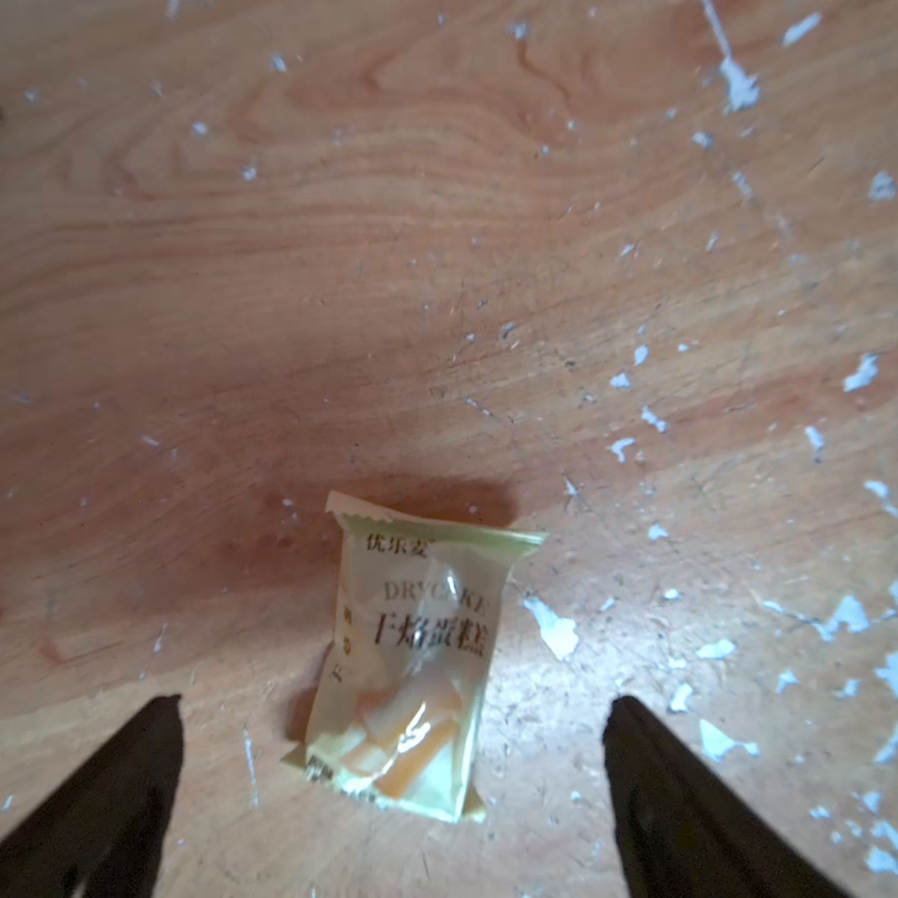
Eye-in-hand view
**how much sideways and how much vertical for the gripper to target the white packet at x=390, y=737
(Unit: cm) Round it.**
right by 0 cm and down by 3 cm

